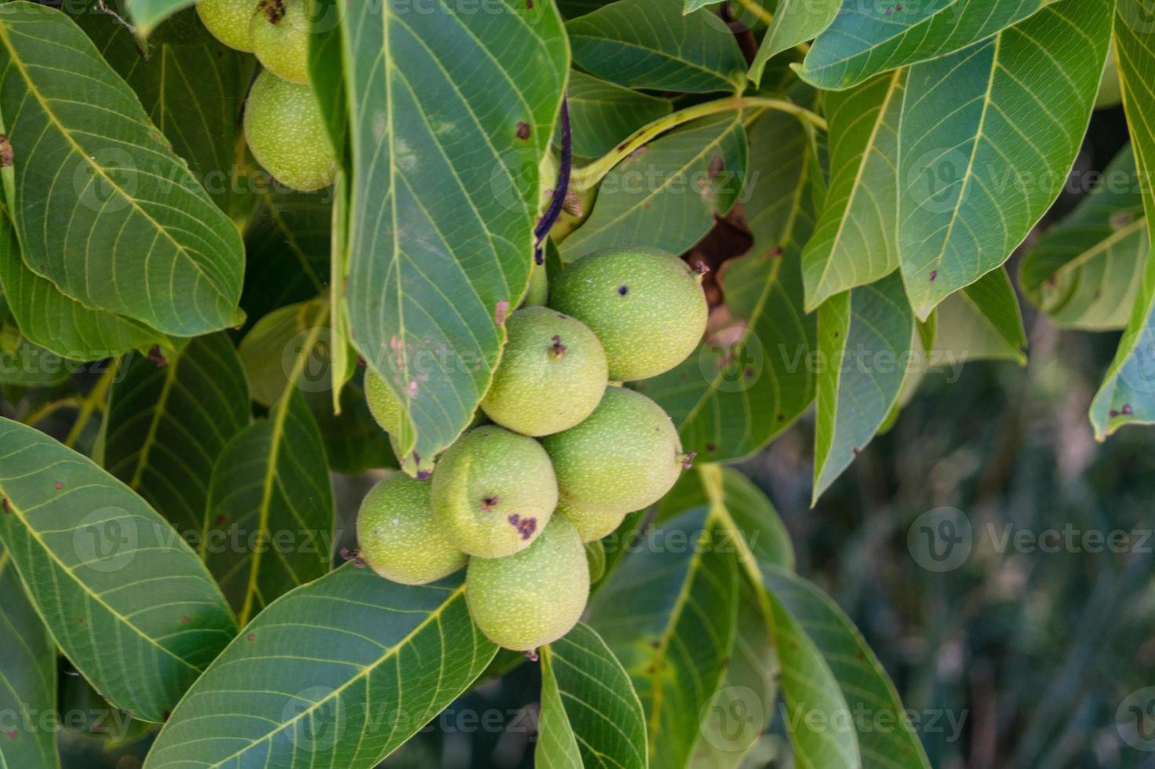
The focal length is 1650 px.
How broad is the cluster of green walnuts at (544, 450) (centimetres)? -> ~8.8 centimetres.
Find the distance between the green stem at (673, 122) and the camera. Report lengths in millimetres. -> ~538 millimetres.
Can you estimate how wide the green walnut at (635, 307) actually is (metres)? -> ~0.041 metres.
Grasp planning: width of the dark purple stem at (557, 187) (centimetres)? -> ~0.4 centimetres.
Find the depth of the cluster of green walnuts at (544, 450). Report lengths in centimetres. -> ~48.3 centimetres.
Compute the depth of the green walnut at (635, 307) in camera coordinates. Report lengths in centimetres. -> ~48.5 centimetres.
